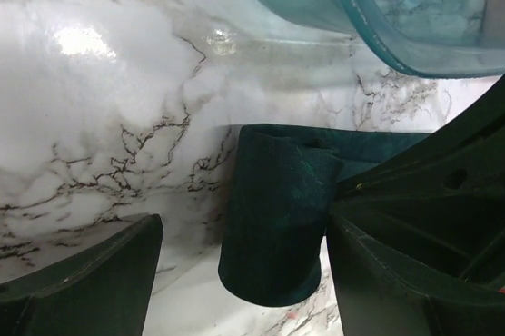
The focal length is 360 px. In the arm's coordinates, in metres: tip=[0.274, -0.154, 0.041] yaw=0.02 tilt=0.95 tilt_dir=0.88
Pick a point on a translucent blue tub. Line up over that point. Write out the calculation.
Translucent blue tub: at (437, 15)
Where the gripper would land: (240, 223)
Gap right in the image ≈ 0.222 m
Gap up in the image ≈ 0.118 m
Image right, in the arm's axes = (cos(yaw), sin(yaw)) = (cos(0.02), sin(0.02)) = (1.000, 0.020)
Image up, in the arm's axes = (-sin(yaw), cos(yaw)) = (-0.020, 1.000)
Move = gap right × image right + gap up × image up = 0.222 × (1.000, 0.020) + 0.118 × (-0.020, 1.000) = (0.220, 0.122) m
New position = tip + move = (0.274, -0.154) + (0.220, 0.122) = (0.494, -0.032) m
Length of the move = √(0.220² + 0.122²) = 0.252 m
Lined up to begin with (within 0.02 m)? 0.252 ≥ 0.02, so no
